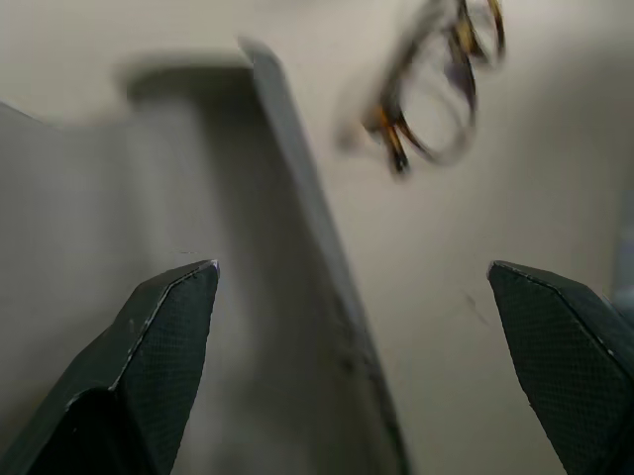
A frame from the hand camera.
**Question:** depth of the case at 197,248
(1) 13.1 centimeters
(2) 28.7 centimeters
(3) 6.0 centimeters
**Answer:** (1) 13.1 centimeters

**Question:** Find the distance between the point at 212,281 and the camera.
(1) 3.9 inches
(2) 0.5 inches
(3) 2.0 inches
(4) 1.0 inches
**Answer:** (1) 3.9 inches

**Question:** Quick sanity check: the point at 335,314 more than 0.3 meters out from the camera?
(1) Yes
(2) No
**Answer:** (2) No

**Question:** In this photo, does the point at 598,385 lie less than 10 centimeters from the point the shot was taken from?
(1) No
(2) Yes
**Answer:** (2) Yes

